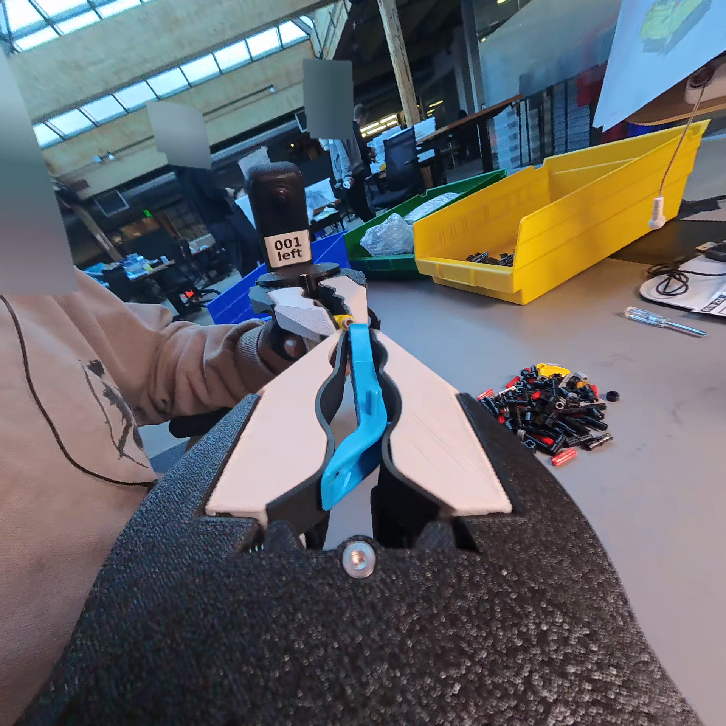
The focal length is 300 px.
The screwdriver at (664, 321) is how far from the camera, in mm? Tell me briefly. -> The camera sees the screwdriver at (664, 321) at a depth of 256mm.
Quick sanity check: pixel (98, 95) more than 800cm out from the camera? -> no
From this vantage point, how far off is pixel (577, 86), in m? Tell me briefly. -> In this image, the depth of pixel (577, 86) is roughly 3.893m.
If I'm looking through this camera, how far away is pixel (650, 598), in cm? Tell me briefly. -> Relative to the camera, pixel (650, 598) sits at a depth of 13.5cm.
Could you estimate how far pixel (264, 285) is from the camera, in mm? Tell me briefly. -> Looking through the camera, pixel (264, 285) is about 248mm away.
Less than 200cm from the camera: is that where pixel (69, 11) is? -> no
